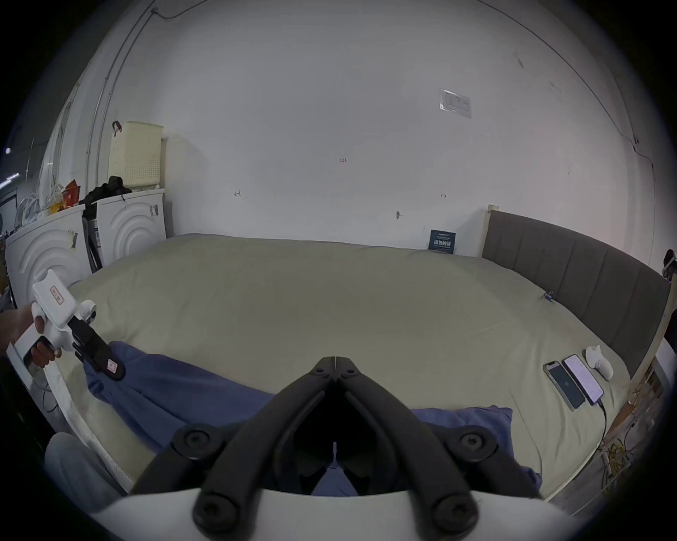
which one closer to camera, point 331,199 or point 185,272?
Answer:
point 185,272
Find the depth of point 196,298. (Unit: metres)
Answer:
0.430 metres
Is it point 495,257 or point 263,180 that's closer to the camera?
Answer:
point 495,257
Camera-to-point 453,235 range? (Unit: metres)
Answer:
1.113 metres
